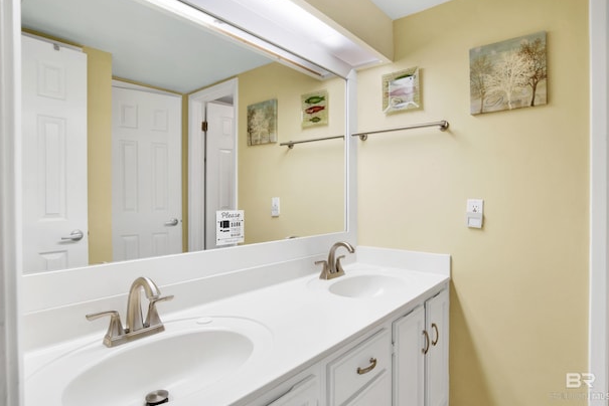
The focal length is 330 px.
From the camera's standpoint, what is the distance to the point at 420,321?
4.64ft

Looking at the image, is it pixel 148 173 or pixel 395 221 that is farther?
pixel 395 221

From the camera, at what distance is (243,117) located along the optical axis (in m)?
1.49

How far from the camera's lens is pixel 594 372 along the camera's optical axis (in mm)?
1298

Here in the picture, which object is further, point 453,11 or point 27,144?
point 453,11

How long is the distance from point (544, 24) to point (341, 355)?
160cm

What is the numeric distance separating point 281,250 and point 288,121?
0.68 m

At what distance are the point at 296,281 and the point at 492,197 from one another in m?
1.03

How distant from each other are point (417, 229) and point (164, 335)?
134 centimetres

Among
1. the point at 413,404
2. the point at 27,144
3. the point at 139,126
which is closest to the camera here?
the point at 27,144

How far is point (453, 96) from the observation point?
64.6 inches

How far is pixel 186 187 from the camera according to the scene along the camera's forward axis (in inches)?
49.7

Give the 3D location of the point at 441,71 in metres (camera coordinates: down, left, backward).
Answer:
(-0.68, -0.71, -1.68)

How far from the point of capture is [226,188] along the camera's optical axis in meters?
1.41

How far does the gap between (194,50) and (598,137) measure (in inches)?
63.9

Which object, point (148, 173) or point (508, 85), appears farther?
point (508, 85)

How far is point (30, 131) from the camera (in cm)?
90

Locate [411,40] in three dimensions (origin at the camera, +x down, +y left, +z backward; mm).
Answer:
(-898, -590, -1786)

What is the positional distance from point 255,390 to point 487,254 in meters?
1.32

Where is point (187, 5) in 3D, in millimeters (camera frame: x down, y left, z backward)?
(-721, 425, -1195)

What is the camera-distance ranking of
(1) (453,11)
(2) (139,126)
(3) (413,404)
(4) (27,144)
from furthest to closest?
1. (1) (453,11)
2. (3) (413,404)
3. (2) (139,126)
4. (4) (27,144)

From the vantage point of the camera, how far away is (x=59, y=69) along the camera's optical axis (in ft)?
3.13

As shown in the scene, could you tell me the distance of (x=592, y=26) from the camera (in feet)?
4.18
